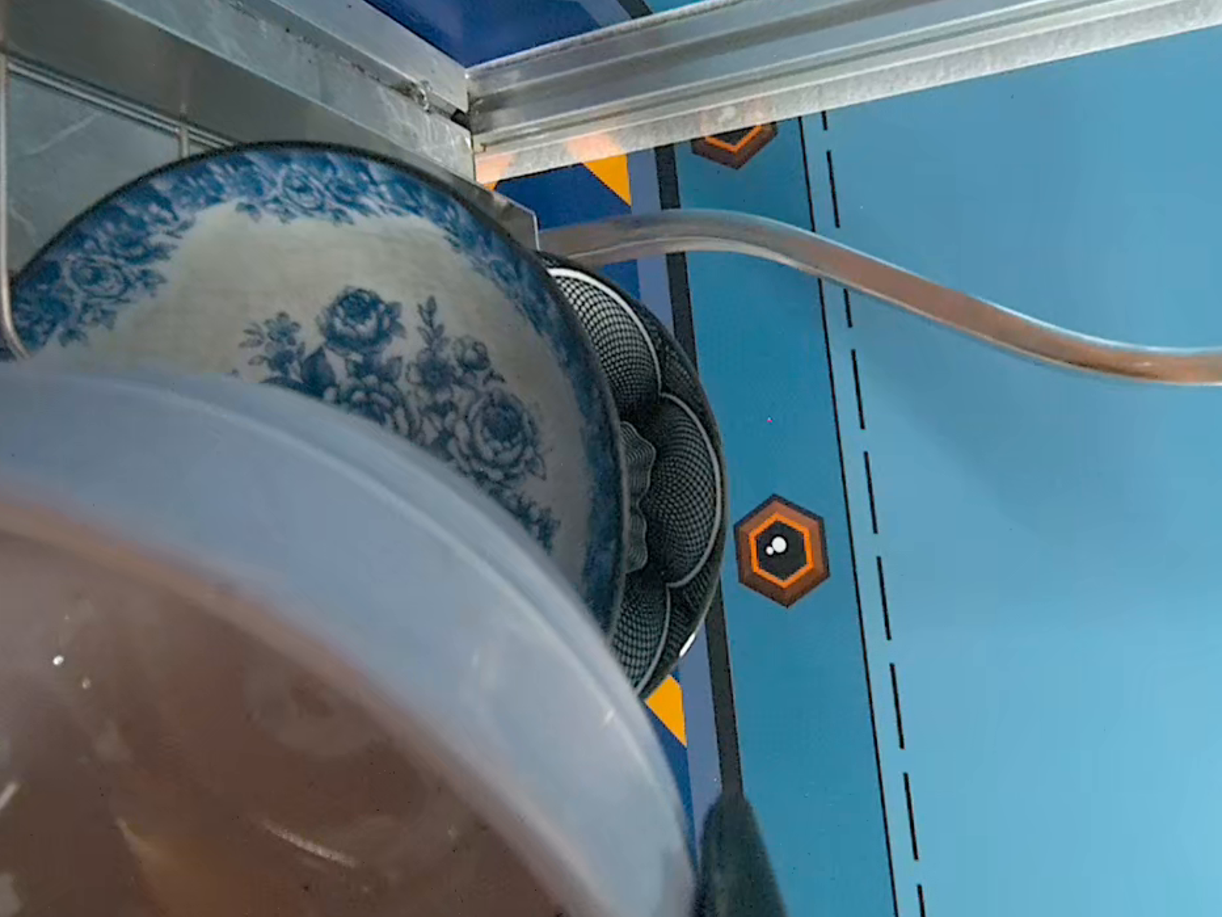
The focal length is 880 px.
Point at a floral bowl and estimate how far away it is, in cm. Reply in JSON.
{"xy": [298, 266], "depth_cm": 17.5}
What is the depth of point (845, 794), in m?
0.401
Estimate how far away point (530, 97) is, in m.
0.431
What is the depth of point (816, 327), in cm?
41.7
